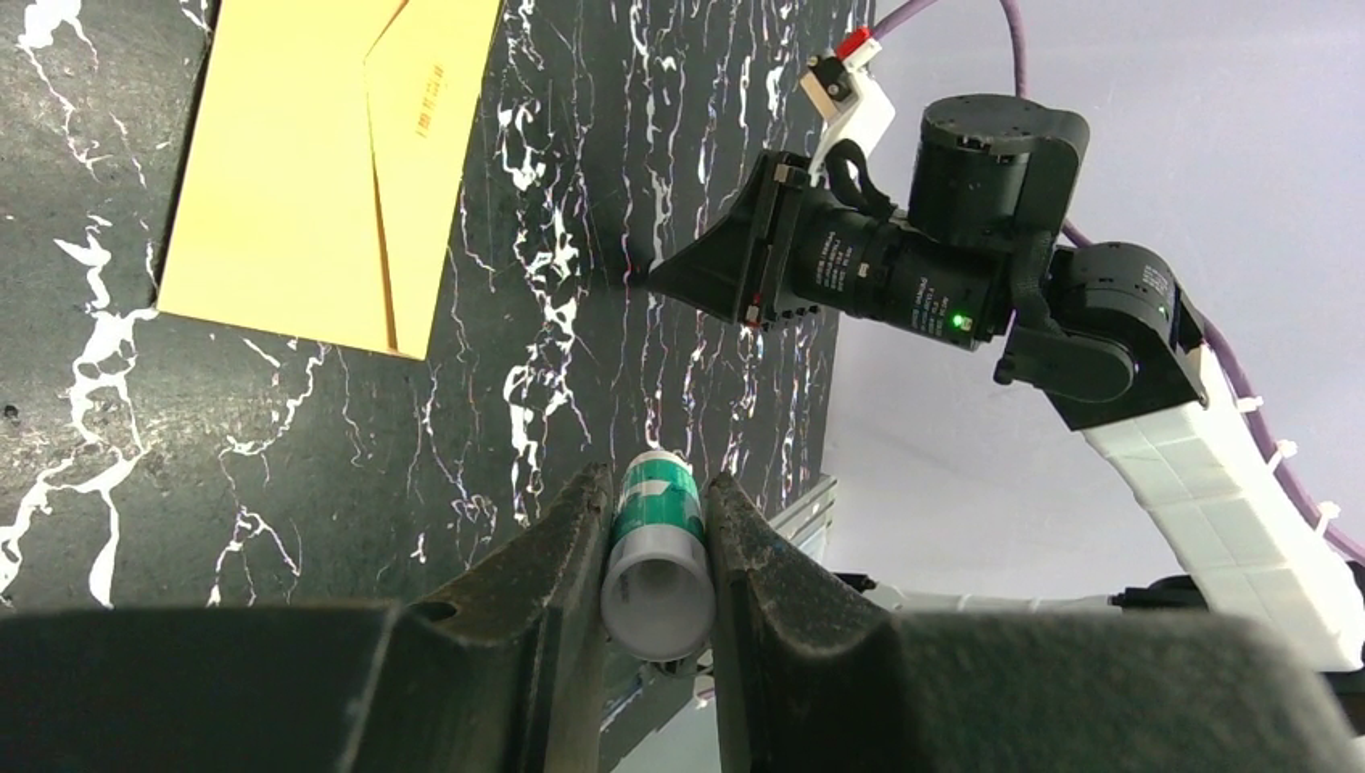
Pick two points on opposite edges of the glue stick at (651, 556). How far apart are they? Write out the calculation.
True size ≈ 1.3 cm
Edge pixels: (609, 556), (705, 556)
Size in the image = 705 − 609 = 96 px
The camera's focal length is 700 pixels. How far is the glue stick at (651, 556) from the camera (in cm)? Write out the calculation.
Distance = focal length × true size ÷ size in the image = 700 × 1.3 ÷ 96 = 9.5 cm
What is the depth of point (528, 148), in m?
0.356
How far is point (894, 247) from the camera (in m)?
0.361
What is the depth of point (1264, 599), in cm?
36.1
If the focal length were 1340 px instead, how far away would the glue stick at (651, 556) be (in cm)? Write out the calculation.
Distance = focal length × true size ÷ size in the image = 1340 × 1.3 ÷ 96 = 18.1 cm
